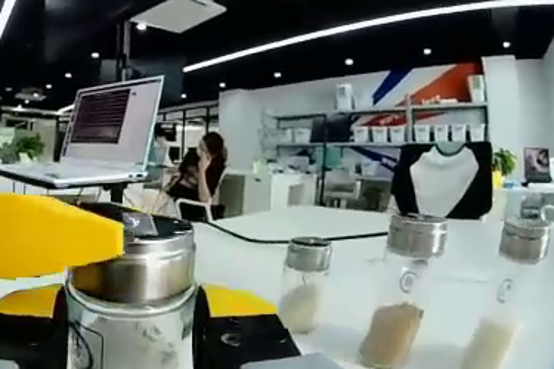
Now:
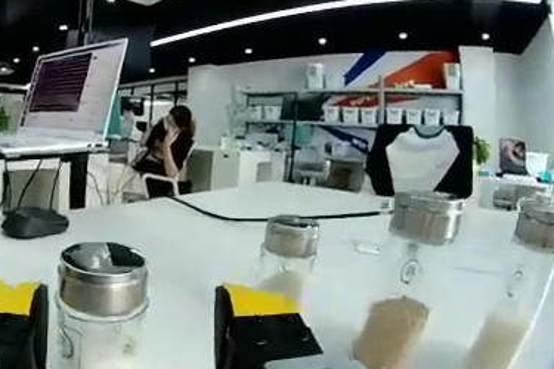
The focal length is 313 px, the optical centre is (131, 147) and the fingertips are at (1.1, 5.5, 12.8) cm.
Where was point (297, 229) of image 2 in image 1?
[312, 248]
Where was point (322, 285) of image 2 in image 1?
[336, 295]
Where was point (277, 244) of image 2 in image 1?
[295, 261]
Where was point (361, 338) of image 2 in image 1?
[367, 339]
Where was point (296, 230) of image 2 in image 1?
[310, 249]
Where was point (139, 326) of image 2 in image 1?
[182, 326]
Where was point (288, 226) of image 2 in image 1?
[304, 246]
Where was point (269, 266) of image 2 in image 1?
[290, 280]
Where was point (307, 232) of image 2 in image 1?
[320, 250]
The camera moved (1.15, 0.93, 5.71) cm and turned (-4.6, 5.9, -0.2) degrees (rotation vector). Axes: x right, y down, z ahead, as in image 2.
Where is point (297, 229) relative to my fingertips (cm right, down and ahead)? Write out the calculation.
Same point in image 1: (312, 248)
Lens distortion: too large to triangulate
Depth by eye ~ 19.7 cm
Right of the camera ~ 11.9 cm
Down from the camera ~ 5.9 cm
Offset = (right, down, depth) - fingertips = (11.9, 5.9, 19.7) - (1.1, 5.5, 12.8) = (10.8, 0.4, 6.9) cm
Is that point where the fingertips would close? no
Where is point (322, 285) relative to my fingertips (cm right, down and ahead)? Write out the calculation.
Same point in image 1: (336, 295)
Lens distortion: too large to triangulate
Depth by eye ~ 26.4 cm
Right of the camera ~ 20.4 cm
Down from the camera ~ 14.8 cm
Offset = (right, down, depth) - fingertips = (20.4, 14.8, 26.4) - (1.1, 5.5, 12.8) = (19.3, 9.3, 13.6) cm
Is that point where the fingertips would close? no
